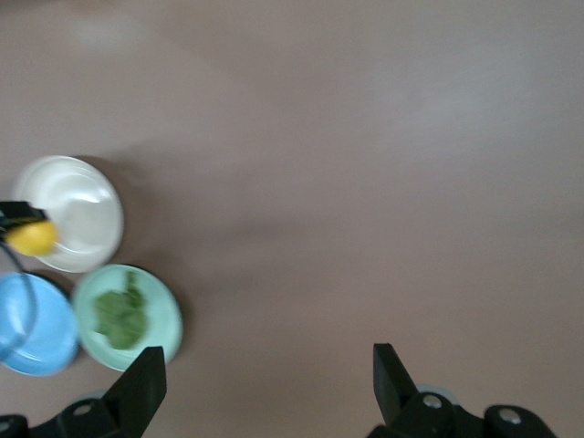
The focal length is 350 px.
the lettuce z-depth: 0.611 m
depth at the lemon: 0.476 m
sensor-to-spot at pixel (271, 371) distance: 0.611 m
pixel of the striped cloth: no striped cloth in view
